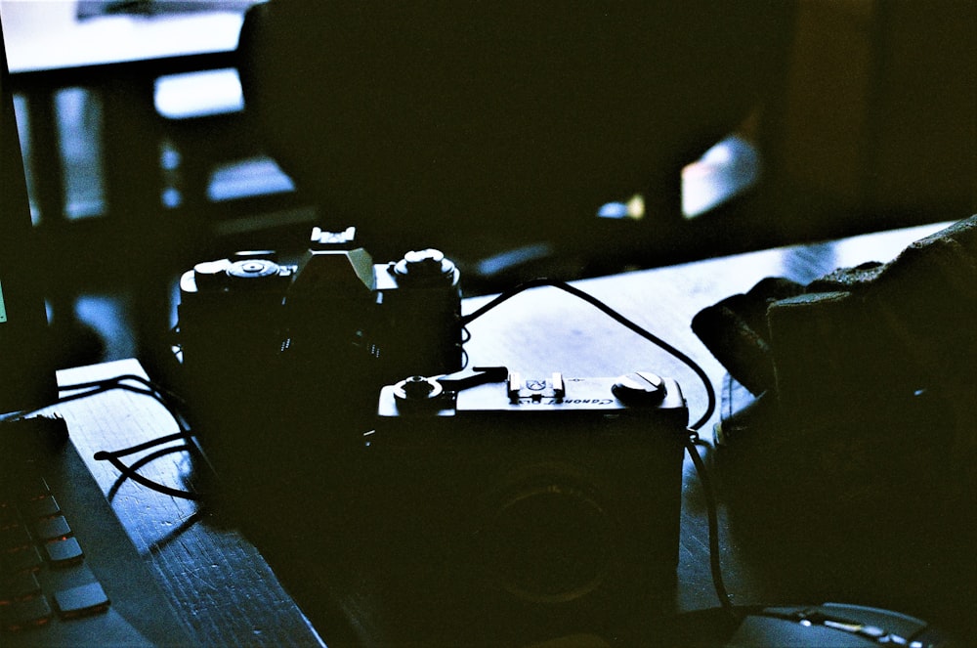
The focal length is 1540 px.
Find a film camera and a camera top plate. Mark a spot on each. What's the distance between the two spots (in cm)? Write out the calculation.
Film camera: at (309, 343), depth ~ 70.4 cm
Camera top plate: at (533, 395), depth ~ 63.6 cm
Difference across the image ~ 10.2 cm
Depth difference = 70.4 - 63.6 = 6.8 cm
Distance = sqrt(difference across the image**2 + depth difference**2) = sqrt(10.2**2 + 6.8**2) = 12.3 cm
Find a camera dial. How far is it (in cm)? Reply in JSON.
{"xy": [425, 266], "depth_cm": 71.4}
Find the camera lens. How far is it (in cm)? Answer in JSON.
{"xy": [549, 540], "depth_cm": 63.2}
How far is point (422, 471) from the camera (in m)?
0.634
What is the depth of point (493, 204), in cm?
103.0
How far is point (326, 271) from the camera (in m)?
0.705
